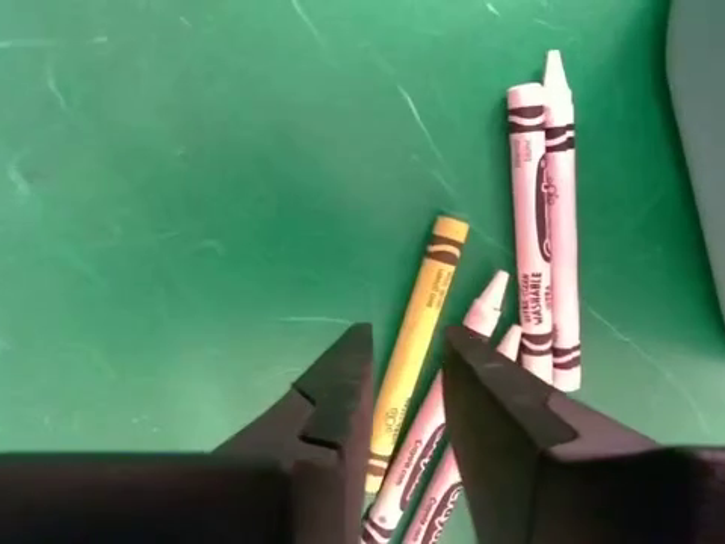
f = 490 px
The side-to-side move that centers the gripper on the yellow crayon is 9mm right.
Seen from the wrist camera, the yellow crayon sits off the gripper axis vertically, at 14mm up.
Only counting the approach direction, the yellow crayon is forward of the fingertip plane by 26mm.
